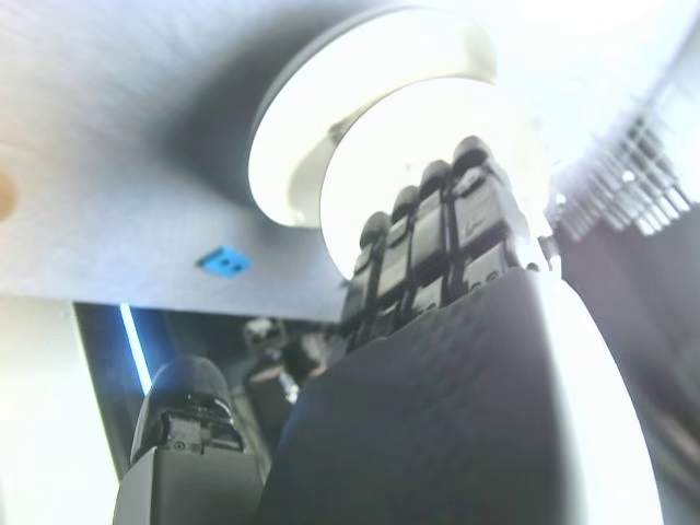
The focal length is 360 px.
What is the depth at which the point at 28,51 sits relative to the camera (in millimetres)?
134

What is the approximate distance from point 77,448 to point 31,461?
0.140ft

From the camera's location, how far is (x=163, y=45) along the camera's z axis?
6.18 inches

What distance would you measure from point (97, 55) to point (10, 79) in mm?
34

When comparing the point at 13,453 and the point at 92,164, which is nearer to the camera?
the point at 92,164

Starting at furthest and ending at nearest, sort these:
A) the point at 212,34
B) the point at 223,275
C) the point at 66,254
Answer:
the point at 223,275 → the point at 66,254 → the point at 212,34

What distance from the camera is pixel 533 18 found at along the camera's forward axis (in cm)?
25.2

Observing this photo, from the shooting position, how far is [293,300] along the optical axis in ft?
1.694

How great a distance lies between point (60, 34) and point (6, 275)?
0.171 m

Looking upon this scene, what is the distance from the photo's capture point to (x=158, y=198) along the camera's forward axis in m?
0.233

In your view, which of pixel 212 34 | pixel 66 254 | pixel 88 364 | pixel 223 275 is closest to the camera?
pixel 212 34

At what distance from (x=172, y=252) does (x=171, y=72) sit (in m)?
0.158

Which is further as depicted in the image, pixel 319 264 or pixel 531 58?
pixel 319 264

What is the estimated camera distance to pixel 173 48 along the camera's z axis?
160mm

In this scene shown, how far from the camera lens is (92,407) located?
17.93 inches

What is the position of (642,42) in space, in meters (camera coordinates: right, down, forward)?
(0.268, -0.238, 0.352)

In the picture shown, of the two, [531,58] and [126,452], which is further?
[126,452]

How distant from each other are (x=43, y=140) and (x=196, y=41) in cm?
8.7

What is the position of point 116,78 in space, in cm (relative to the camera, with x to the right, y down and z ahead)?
(-11.6, -9.1, 15.9)

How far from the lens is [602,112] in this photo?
0.455 meters

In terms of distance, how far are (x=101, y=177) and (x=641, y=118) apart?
0.661 meters

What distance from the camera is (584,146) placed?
0.531 metres

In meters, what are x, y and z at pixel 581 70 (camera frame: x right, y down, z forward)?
(0.200, -0.202, 0.344)
